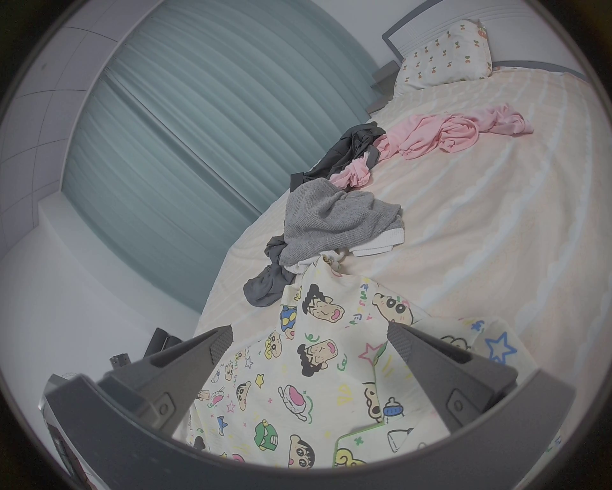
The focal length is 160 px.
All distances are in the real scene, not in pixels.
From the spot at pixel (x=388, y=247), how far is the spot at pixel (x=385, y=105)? About 135 cm
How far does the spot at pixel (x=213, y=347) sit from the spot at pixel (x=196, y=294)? About 227 cm
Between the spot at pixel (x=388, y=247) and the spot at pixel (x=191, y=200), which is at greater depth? The spot at pixel (x=191, y=200)
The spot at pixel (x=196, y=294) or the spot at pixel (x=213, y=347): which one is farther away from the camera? The spot at pixel (x=196, y=294)
